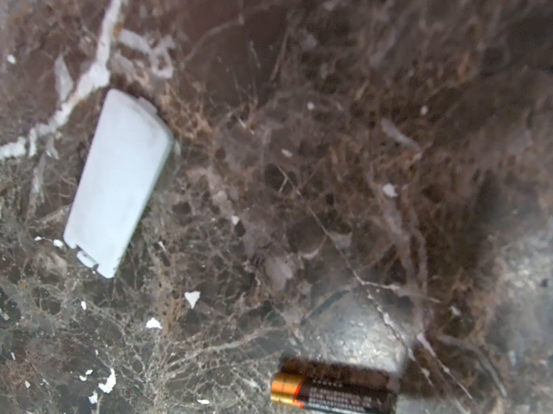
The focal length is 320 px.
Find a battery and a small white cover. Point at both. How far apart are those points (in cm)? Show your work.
Battery: at (303, 392), depth ≈ 11.0 cm
Small white cover: at (131, 140), depth ≈ 10.1 cm
Gap in the image plane ≈ 9.6 cm
Depth gap = 11.0 - 10.1 = 0.9 cm
Distance = √(gap in the image plane² + depth gap²) = √(9.6² + 0.9²) = 9.6 cm
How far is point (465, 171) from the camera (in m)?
0.077
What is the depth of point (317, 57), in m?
0.080
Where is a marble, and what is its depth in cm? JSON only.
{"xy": [453, 202], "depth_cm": 8.1}
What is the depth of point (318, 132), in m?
0.086
